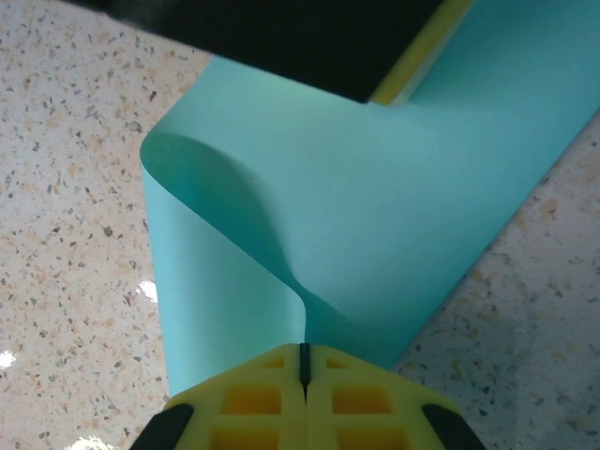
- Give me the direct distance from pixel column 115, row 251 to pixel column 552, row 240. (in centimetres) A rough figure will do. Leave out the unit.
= 13
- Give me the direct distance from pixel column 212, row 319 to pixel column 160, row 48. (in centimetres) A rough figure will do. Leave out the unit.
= 9
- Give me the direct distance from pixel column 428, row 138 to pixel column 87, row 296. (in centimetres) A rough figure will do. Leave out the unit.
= 12
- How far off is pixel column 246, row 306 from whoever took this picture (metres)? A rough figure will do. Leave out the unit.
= 0.11
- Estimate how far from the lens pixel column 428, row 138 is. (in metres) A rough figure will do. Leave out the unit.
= 0.10
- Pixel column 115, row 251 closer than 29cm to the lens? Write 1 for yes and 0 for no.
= 1
